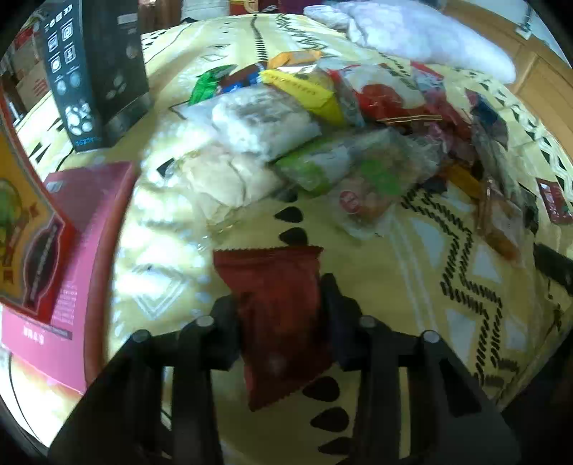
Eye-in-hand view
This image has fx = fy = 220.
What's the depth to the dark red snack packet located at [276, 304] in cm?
Around 8.9cm.
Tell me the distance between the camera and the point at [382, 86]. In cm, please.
Around 14.7cm.
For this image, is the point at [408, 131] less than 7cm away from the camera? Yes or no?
No.
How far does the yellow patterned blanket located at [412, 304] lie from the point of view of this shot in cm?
Around 11.1cm.
